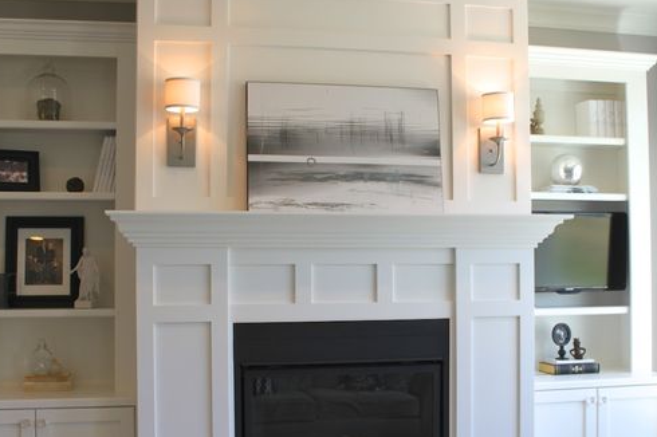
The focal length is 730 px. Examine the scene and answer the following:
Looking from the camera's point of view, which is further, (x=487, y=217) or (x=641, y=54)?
(x=641, y=54)

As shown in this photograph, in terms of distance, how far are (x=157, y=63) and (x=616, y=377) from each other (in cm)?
265

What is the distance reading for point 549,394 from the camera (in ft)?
11.4

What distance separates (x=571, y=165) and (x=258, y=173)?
178cm

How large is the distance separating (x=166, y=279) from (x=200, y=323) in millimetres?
223

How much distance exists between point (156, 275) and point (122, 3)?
1548mm

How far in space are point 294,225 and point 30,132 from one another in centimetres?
152

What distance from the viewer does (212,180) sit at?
303 cm

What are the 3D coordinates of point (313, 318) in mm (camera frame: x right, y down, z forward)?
(-64, 416, 3029)

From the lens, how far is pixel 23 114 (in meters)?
3.60

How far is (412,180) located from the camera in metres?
3.15

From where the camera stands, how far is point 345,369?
3.07 m

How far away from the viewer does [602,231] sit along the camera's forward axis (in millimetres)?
3878

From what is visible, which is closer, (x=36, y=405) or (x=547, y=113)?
(x=36, y=405)

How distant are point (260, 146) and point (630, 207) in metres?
2.05

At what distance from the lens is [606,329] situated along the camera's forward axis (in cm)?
404

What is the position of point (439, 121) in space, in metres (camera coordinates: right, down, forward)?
(0.49, -0.42, 3.23)

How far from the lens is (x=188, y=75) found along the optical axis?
3093mm

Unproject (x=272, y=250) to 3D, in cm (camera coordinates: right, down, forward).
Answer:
(-23, 13, 300)

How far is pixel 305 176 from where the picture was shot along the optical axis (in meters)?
3.06

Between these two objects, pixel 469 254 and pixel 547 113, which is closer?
pixel 469 254
